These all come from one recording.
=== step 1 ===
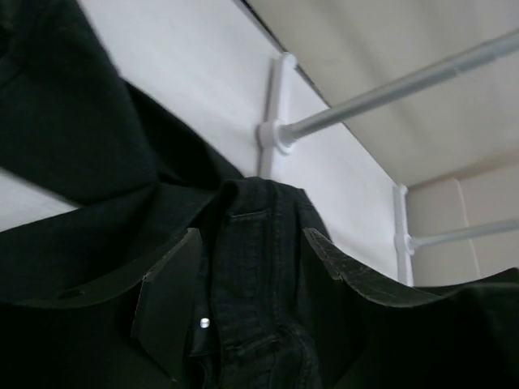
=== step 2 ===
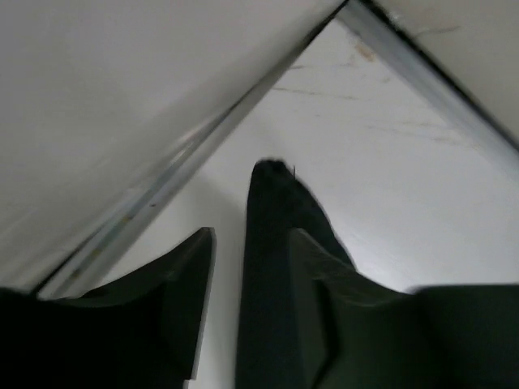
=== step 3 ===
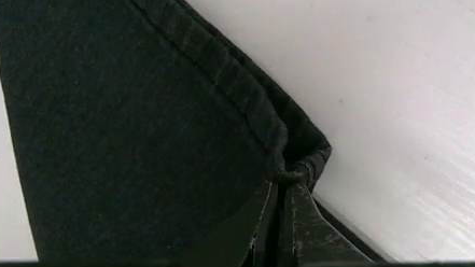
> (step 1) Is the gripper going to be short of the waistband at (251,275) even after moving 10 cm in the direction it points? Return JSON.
{"estimate": false}
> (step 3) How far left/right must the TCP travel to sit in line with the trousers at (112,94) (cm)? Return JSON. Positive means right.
{"right_cm": -7.6}
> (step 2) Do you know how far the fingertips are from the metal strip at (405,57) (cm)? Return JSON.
{"estimate_cm": 38.4}
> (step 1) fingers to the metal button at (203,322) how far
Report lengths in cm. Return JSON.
{"estimate_cm": 17.0}
